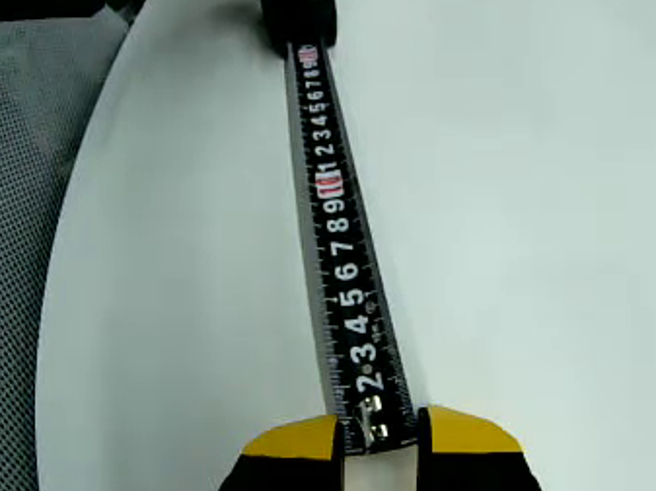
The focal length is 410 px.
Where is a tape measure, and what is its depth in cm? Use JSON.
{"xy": [359, 347], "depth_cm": 13.1}
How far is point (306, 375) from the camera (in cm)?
13.7
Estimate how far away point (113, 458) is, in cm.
11.6
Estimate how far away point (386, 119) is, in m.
0.20
